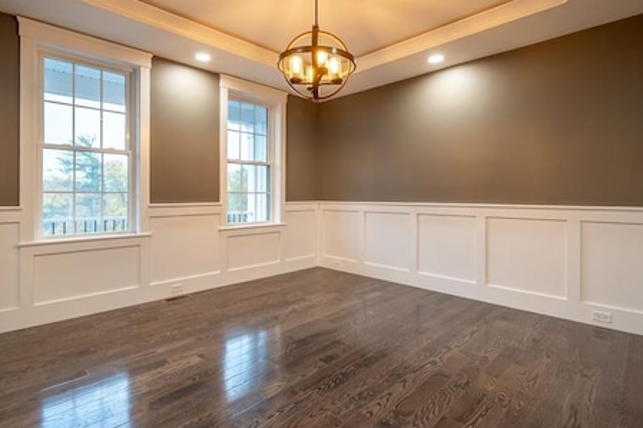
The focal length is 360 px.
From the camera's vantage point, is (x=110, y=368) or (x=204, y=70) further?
(x=204, y=70)

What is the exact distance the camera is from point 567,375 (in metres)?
2.35

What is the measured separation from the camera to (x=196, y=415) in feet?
6.02

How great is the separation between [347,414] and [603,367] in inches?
70.6

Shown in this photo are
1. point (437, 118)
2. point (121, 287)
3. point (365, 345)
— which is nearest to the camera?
point (365, 345)

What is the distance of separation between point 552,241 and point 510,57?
1828mm

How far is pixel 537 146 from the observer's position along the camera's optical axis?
3.51 meters

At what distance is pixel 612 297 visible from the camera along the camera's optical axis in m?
3.16

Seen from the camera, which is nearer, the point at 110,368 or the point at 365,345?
the point at 110,368

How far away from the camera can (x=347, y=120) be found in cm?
511

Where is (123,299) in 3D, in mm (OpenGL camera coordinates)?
(-1948, -838, -3476)

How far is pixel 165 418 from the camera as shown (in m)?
1.80

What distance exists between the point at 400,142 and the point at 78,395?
395 centimetres

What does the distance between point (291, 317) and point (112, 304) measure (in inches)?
68.5

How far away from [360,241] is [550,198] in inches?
90.2

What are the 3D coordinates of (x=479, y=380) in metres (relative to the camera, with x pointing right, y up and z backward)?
(0.95, -1.00, -2.27)

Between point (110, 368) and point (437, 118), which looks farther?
point (437, 118)

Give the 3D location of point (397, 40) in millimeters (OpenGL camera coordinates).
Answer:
(774, 1798, -3717)

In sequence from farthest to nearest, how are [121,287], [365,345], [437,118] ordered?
[437,118]
[121,287]
[365,345]

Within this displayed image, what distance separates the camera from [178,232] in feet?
12.8

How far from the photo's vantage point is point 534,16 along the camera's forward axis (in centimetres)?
295

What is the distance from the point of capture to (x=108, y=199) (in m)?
3.49

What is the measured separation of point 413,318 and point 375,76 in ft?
9.19
